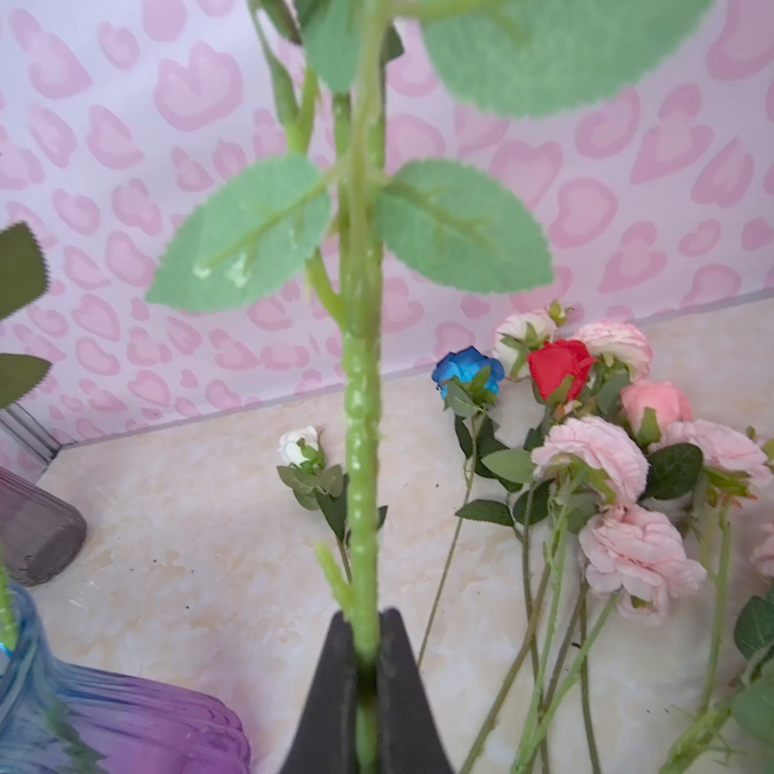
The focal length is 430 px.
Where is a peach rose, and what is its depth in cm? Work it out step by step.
Pixel: (630, 538)
Opposite edges: (600, 591), (676, 529)
Apparent size = √((676 - 600)² + (591 - 529)²) = 98 px
Actual size ≈ 6.4 cm
Distance = focal length · actual size / apparent size = 430 · 6.4 / 98 = 28.1 cm
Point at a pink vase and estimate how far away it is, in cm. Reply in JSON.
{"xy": [37, 522], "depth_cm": 53.7}
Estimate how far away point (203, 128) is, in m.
0.470
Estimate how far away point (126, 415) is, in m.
0.770
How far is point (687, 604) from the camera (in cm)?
30.3
